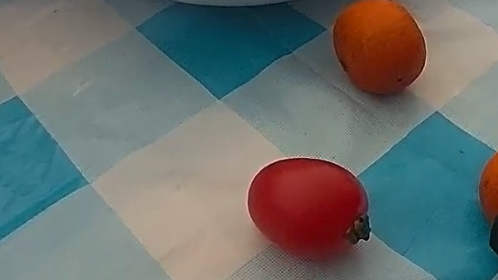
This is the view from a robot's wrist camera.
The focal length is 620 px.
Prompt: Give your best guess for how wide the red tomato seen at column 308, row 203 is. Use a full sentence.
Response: For the red tomato seen at column 308, row 203, the width is 3.4 centimetres.

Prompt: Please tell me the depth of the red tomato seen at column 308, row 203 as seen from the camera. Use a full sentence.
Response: The z-distance from the camera to the red tomato seen at column 308, row 203 is 16.9 centimetres.

